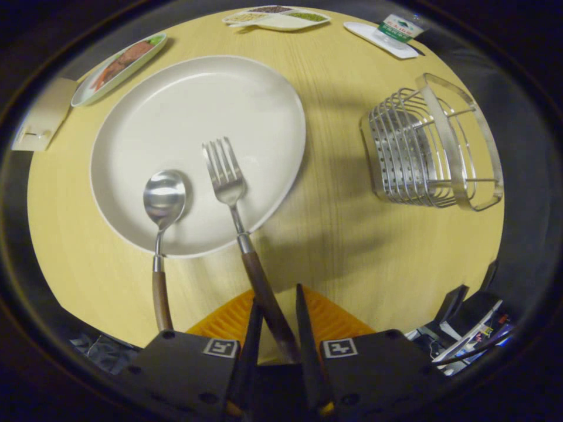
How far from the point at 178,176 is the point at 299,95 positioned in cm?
14.6

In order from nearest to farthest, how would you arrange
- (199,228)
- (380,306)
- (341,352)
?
1. (341,352)
2. (199,228)
3. (380,306)

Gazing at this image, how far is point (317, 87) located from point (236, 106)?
0.293 ft

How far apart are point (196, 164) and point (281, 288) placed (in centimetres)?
15.3

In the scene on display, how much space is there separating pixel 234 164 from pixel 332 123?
0.338 ft

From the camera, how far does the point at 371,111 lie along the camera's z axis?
142 millimetres

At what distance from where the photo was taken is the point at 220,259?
167 millimetres

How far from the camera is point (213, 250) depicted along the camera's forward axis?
0.436 ft

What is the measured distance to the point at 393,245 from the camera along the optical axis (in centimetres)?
17.4

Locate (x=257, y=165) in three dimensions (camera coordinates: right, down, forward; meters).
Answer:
(-0.020, -0.044, 0.156)

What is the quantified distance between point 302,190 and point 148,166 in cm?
15.2

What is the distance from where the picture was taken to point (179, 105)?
14.7cm

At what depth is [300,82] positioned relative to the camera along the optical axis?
16.0 centimetres

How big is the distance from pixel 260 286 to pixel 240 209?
7.1cm

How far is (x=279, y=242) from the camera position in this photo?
169 mm

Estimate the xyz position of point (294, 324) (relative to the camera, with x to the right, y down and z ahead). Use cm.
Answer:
(1.3, 14.0, 17.1)

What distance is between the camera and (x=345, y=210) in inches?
6.69

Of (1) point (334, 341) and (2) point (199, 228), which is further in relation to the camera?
(2) point (199, 228)

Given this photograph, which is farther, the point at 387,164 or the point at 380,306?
the point at 380,306

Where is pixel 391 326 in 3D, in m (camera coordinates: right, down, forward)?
(0.152, 0.181, 0.186)

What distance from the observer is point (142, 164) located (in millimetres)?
150

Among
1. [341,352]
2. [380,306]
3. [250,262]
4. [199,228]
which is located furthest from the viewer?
[380,306]

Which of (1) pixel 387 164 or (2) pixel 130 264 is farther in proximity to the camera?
(2) pixel 130 264
